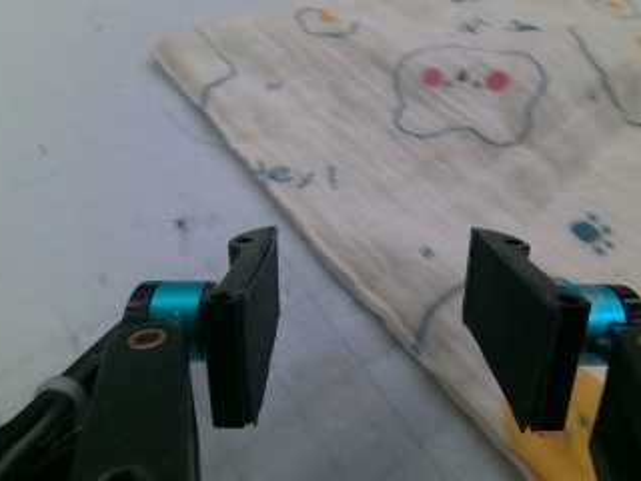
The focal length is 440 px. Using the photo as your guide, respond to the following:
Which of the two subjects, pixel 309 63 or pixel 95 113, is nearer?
pixel 95 113

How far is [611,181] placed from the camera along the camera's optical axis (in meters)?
0.16

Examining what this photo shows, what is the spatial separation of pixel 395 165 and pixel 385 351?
0.07 meters

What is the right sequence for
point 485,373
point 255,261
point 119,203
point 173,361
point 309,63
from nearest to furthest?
point 173,361 < point 255,261 < point 485,373 < point 119,203 < point 309,63

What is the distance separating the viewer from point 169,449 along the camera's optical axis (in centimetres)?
4.8

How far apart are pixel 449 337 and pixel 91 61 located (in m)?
0.17

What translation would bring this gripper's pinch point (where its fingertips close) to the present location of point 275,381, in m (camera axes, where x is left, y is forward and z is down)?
(0.024, 0.000, 0.029)

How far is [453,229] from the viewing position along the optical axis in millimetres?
145

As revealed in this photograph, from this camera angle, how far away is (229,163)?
0.15 metres

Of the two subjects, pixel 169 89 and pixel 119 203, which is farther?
pixel 169 89

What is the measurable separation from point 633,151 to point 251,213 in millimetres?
157

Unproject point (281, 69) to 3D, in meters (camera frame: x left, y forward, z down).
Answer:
(0.016, 0.183, -0.072)

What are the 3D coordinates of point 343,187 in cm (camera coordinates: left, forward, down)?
(-0.8, 15.0, -1.8)

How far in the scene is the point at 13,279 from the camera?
0.12 m

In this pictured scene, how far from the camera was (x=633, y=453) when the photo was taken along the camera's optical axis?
2.39 inches

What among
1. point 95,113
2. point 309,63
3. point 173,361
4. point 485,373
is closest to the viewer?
point 173,361

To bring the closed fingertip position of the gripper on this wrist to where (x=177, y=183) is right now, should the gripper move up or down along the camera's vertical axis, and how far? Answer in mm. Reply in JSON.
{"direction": "up", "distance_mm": 26}

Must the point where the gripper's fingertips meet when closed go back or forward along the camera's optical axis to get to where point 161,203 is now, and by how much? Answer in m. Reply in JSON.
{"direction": "forward", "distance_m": 0.028}

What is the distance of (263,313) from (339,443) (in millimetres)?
46

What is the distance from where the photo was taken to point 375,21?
0.685 ft

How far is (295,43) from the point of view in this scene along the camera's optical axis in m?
0.19

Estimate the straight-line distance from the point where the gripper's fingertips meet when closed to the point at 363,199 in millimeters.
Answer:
41

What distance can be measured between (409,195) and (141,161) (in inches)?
3.66

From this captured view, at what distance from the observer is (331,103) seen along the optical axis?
17.4 centimetres

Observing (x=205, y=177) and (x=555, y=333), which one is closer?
(x=555, y=333)

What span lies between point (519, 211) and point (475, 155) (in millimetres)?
28

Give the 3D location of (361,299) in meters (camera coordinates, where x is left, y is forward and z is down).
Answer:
(-0.012, 0.128, 0.017)
